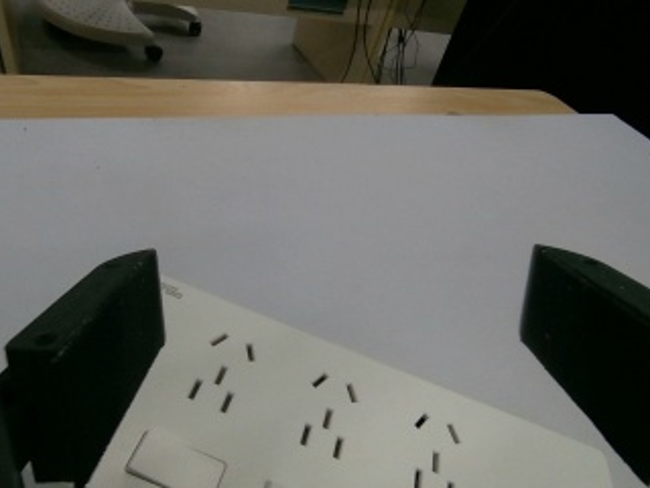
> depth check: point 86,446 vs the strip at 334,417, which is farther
strip at 334,417
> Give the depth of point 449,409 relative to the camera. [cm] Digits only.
18.8
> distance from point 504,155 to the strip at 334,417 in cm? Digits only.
35.2
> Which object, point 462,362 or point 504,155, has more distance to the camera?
point 504,155
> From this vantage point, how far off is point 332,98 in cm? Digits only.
46.4
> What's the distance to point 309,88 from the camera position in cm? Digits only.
46.6
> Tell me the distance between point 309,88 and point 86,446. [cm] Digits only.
44.6
